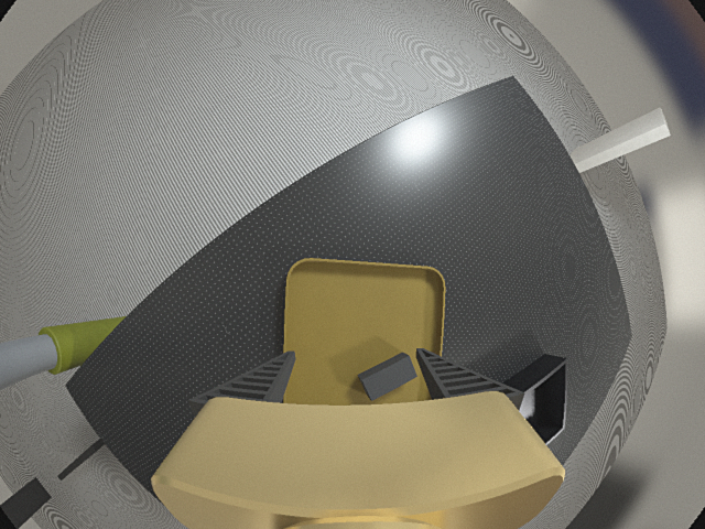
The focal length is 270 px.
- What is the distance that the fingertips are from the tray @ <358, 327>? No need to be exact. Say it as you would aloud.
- two hundred twenty-four millimetres
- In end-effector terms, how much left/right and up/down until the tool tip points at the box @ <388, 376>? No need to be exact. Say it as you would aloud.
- right: forty-nine millimetres, then down: one hundred thirty-three millimetres
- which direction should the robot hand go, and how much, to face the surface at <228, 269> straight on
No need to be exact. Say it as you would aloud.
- left: one hundred seventy-eight millimetres, then up: eighteen millimetres
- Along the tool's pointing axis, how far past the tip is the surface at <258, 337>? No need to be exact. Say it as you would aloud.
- one hundred eighty-two millimetres
